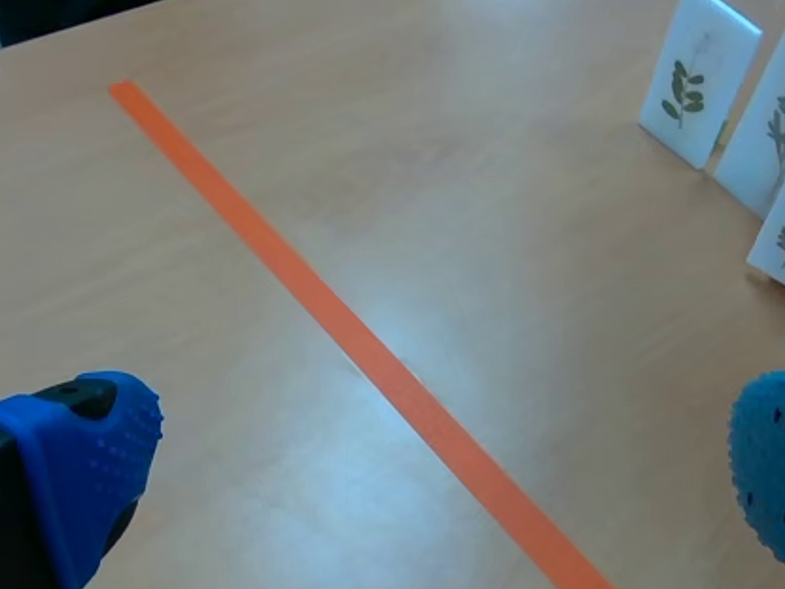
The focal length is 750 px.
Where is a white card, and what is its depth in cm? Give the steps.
Position in the image: (710, 44)
Edges: (666, 142), (726, 7)
Size in pixels = √((726 − 666)² + (142 − 7)²) = 148 px
Physical size ≈ 8.6 cm
Depth = focal length × physical size / size in pixels = 750 × 8.6 / 148 = 43.6 cm
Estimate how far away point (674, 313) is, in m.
0.397
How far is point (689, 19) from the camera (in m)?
0.448
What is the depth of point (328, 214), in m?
0.433
